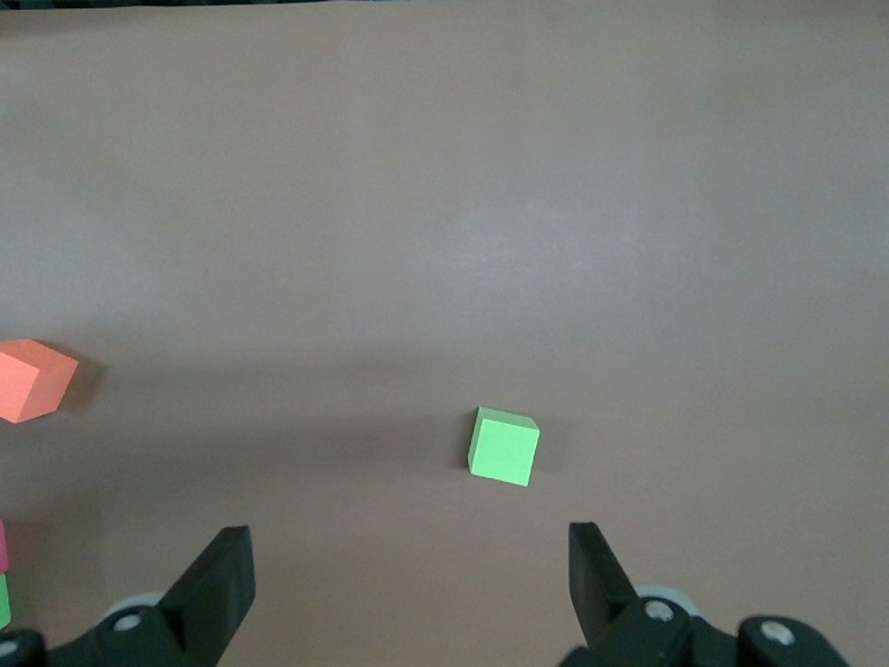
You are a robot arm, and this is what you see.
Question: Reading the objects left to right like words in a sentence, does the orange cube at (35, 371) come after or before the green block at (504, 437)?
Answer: before

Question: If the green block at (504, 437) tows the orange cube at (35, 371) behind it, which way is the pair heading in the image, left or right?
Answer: right

